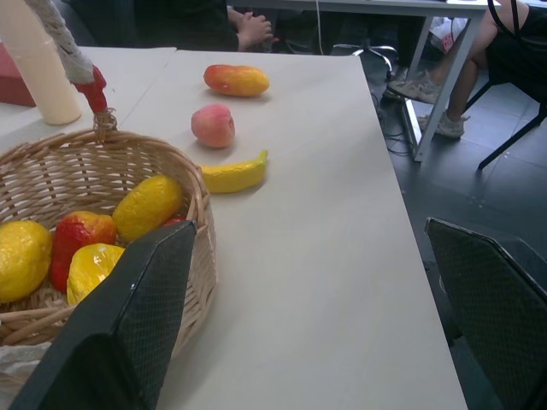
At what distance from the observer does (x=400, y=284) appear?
0.31m

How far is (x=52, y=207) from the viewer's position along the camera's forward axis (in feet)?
1.07

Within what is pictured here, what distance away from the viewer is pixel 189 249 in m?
0.10

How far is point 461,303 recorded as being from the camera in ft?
0.28

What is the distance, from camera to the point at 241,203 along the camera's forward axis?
0.38m

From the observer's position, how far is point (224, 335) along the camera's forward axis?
0.878 ft

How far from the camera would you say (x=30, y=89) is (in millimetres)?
479

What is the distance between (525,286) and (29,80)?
1.945 ft

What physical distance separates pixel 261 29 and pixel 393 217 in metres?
0.85

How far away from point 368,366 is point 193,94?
510 mm

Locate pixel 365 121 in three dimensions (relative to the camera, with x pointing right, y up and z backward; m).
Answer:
(0.144, 0.133, -0.527)

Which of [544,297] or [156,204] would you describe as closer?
[544,297]

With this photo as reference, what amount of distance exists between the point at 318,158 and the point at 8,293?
0.36 meters

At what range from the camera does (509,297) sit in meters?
0.07

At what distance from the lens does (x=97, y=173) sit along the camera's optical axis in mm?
328

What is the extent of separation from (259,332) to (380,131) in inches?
14.24

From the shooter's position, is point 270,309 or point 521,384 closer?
point 521,384

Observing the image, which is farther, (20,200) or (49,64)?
(49,64)

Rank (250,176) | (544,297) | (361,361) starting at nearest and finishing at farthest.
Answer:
1. (544,297)
2. (361,361)
3. (250,176)

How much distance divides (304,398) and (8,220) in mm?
295

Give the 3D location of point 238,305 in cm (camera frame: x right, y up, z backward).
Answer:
(-2.9, -8.5, -28.8)

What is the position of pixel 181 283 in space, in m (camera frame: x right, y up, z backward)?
(-0.024, -0.020, -0.089)

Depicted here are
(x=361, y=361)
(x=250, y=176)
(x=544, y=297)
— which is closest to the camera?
(x=544, y=297)
